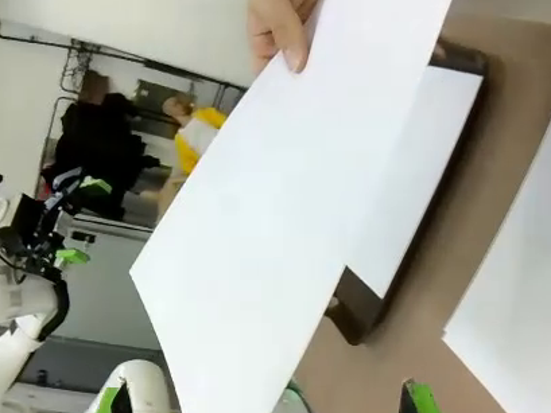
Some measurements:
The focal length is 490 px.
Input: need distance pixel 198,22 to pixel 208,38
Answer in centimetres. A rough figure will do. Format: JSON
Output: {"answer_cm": 15}
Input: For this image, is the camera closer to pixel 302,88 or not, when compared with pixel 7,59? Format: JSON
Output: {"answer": true}
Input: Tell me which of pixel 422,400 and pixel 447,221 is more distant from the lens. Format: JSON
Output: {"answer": "pixel 447,221"}
